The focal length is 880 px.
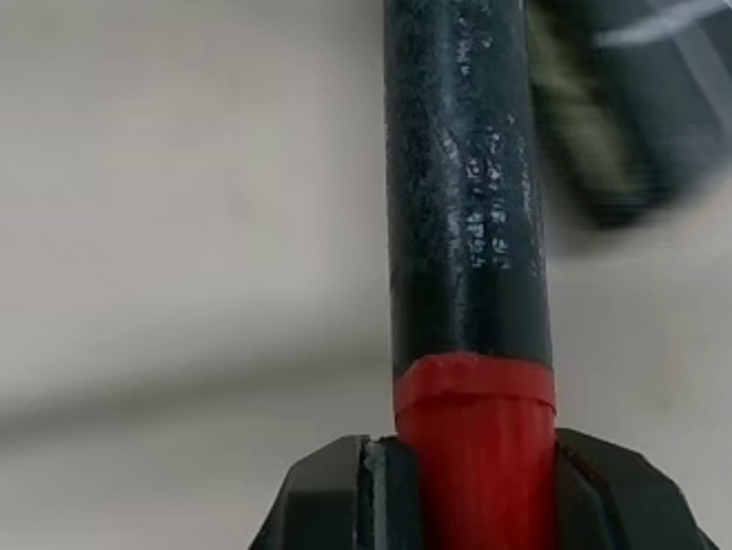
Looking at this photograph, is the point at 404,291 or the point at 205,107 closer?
the point at 404,291

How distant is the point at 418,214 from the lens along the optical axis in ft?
0.328

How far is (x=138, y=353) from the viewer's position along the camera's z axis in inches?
5.09

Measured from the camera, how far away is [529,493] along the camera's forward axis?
8.4 cm

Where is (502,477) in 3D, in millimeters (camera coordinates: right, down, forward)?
(13, 20, 83)

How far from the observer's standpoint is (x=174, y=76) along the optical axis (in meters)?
0.149

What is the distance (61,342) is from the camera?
0.417 ft

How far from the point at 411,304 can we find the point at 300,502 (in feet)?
0.095

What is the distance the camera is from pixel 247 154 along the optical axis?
0.482 ft

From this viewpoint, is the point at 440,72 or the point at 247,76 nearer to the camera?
the point at 440,72

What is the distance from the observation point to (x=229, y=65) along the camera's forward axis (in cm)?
15.2

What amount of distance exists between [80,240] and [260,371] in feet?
0.110

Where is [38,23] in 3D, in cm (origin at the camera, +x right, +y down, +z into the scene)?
(-5.2, -4.0, 14.6)

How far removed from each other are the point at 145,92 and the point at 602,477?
3.98 inches

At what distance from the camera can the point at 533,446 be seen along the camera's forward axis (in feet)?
0.282

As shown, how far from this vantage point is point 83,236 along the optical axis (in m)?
0.134

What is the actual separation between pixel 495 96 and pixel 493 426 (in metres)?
0.041

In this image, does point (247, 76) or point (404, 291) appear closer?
point (404, 291)

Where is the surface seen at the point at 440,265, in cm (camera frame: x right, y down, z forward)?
(0.8, -0.1, 9.5)

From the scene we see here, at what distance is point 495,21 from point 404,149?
2.0cm

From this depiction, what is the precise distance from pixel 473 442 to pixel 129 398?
0.061 m
